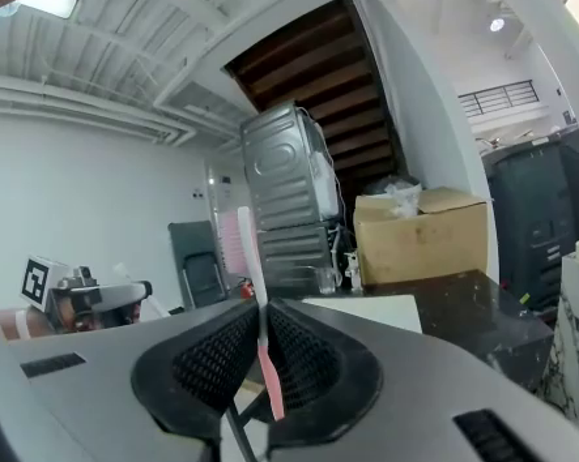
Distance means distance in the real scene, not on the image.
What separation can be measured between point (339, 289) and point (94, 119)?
261.0cm

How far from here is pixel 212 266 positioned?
7.946 feet

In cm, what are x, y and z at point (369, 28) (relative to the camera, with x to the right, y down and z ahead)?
(75.8, -172.1, 113.3)

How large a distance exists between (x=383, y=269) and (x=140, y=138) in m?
2.71

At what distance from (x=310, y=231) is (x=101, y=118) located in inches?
93.62

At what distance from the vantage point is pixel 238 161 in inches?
127.25

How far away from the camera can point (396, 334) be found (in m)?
0.07

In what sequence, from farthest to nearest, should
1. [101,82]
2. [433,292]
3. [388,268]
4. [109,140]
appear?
[109,140] → [101,82] → [388,268] → [433,292]

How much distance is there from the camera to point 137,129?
170.1cm

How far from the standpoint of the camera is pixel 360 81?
60.24 inches

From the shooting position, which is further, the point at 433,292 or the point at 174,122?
the point at 174,122

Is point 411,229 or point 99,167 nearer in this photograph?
point 411,229

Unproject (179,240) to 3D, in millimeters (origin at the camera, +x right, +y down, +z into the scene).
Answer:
(-1241, 142, 2070)

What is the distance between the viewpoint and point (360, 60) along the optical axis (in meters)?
1.39

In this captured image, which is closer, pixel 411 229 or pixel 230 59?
pixel 411 229

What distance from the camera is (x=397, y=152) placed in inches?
86.65

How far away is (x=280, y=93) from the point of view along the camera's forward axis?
171.3 cm

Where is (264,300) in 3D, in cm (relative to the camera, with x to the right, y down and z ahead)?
(-1.3, 3.7, 10.3)

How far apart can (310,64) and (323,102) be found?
46.5cm

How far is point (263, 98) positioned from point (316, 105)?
1.896 ft

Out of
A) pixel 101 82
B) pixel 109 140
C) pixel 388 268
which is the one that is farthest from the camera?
pixel 109 140

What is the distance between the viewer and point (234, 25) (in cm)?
91.4

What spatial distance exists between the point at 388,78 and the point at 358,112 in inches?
18.85
